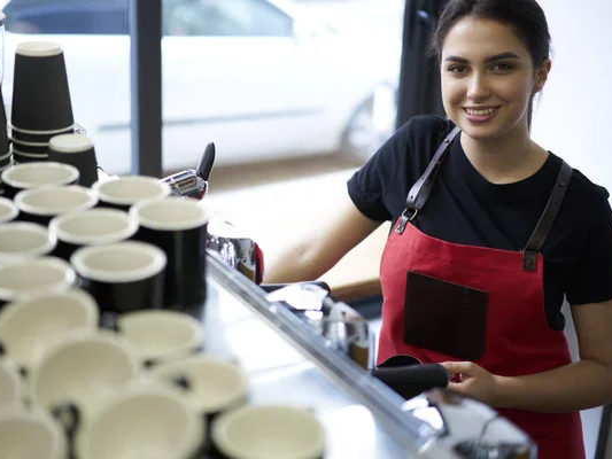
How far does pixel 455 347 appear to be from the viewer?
172 centimetres

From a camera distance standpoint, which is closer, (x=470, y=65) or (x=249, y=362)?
(x=249, y=362)

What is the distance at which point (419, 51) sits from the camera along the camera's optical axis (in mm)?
2803

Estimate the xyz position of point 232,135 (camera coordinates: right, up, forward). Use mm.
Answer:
(-305, 388, 3574)

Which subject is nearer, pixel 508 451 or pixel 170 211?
pixel 508 451

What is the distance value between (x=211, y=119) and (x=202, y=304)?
8.01ft

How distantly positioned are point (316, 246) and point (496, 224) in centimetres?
41

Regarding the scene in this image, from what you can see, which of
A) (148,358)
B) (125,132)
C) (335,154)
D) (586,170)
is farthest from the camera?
(335,154)

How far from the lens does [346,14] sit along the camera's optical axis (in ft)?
12.5

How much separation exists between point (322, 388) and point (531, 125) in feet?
4.54

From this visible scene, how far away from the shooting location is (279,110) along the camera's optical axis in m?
3.72

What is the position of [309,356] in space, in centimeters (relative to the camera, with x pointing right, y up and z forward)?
(0, -15, 105)

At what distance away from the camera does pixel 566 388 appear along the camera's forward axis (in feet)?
5.39

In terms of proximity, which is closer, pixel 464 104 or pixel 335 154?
pixel 464 104

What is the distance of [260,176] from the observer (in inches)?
146

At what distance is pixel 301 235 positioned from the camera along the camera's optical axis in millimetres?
1922

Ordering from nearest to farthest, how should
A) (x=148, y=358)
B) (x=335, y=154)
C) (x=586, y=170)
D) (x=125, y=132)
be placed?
1. (x=148, y=358)
2. (x=586, y=170)
3. (x=125, y=132)
4. (x=335, y=154)

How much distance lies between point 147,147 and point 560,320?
3.92 ft

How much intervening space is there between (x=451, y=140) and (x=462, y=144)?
3 cm

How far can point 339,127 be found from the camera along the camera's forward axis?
387 cm

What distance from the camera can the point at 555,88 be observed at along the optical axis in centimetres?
215

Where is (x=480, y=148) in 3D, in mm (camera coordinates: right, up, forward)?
(353, 164, 1743)

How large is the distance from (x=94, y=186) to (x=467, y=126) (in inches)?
33.1
